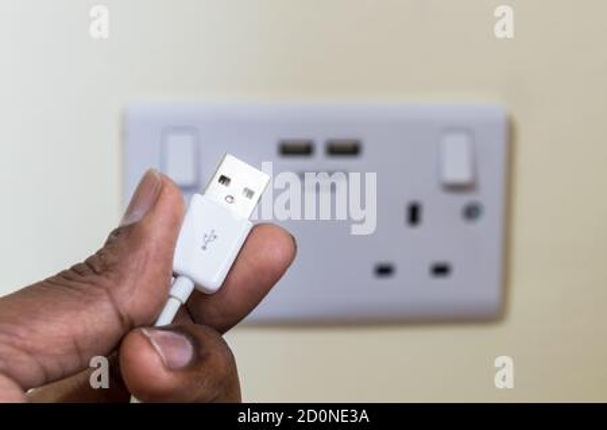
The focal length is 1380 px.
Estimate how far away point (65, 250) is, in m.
0.512
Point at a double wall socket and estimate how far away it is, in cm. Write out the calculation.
Position in the image: (364, 173)
Edges: (124, 124), (502, 246)
Apparent span = sqrt((502 - 124)**2 + (246 - 124)**2) = 397 px
True span ~ 14.6 cm
Distance from the camera = focal length * true span / apparent span = 1380 * 14.6 / 397 = 50.8 cm
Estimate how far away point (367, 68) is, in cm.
50.6
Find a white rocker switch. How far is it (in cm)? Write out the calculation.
Position in the image: (181, 157)
Edges: (177, 130), (185, 186)
Apparent span = sqrt((185 - 177)**2 + (186 - 130)**2) = 57 px
True span ~ 2.1 cm
Distance from the camera = focal length * true span / apparent span = 1380 * 2.1 / 57 = 50.8 cm
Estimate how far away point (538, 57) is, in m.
0.509
